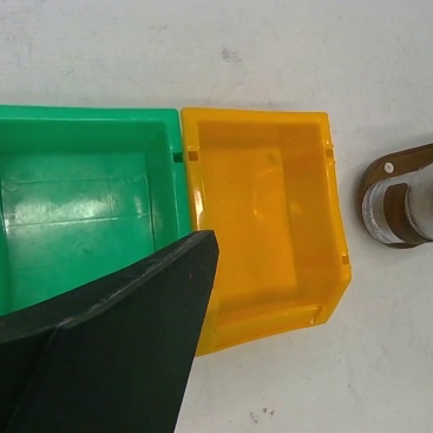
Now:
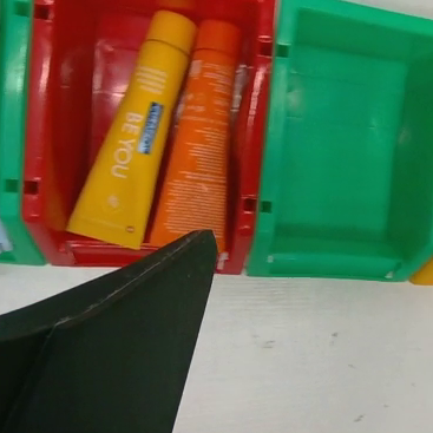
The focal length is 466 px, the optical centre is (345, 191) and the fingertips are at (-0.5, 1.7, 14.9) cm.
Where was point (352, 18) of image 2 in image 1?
[53, 120]
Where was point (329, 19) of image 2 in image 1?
[27, 125]
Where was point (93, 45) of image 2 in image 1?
out of view
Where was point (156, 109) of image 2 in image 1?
out of view
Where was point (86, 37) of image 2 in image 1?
out of view
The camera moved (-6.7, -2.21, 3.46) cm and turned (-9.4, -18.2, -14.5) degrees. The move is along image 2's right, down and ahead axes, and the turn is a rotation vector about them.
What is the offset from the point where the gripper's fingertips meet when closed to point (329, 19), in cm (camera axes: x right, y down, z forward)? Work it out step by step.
Same point in image 1: (27, 125)
Lens distortion: small
Without the rotation = (27, 125) rotated by (9.4, 18.2, 14.5) degrees = (232, 6)
Disparity in x = 232 - 329 = -97 px
Pixels from centre = 232 - 345 = -113 px
Depth = (focal length * move right - pixels from centre * move ahead) / disparity = (466 * (-6.7) - (-113) * 3.46) / (-97) = (-3122.2 - (-390.98)) / (-97) = -2731.22 / (-97) = 28.2 cm
Right of the camera = (x - centre x) * depth / focal length = (329 - 345) * 28.2 / 466 = -1.0 cm
Down from the camera = (y - centre y) * depth / focal length = (19 - 191) * 28.2 / 466 = -10.4 cm
Offset = (right, down, depth) - fingertips = (-1.0, -10.4, 28.2) - (-0.5, 1.7, 14.9) = (-0.5, -12.1, 13.3) cm
If I closed now, would that point be between the fingertips? no
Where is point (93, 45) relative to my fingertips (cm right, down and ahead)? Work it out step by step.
Same point in image 1: out of view, so can't triangulate
Estimated depth: about 29.6 cm
Right of the camera: about -16.2 cm
Down from the camera: about -9.4 cm
Offset = (right, down, depth) - fingertips = (-16.2, -9.4, 29.6) - (-0.5, 1.7, 14.9) = (-15.7, -11.1, 14.7) cm
If I closed now, would that point be between the fingertips? no
